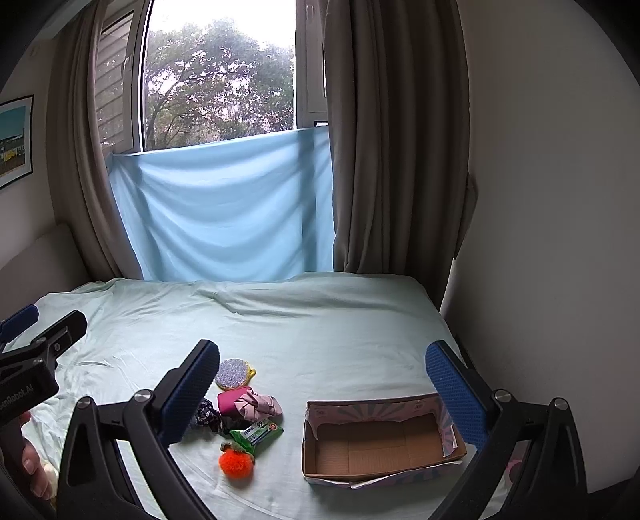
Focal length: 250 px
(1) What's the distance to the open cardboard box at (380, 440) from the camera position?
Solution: Roughly 0.434 meters from the viewpoint.
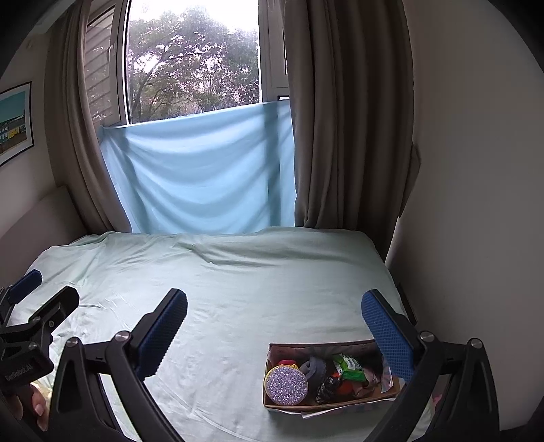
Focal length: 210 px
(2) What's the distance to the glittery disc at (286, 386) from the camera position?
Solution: Roughly 0.358 meters from the viewpoint.
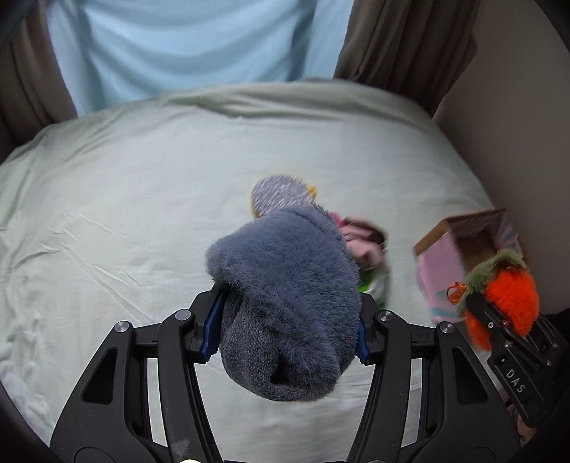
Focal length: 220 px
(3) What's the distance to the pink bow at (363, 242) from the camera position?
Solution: Roughly 0.278 meters from the viewpoint.
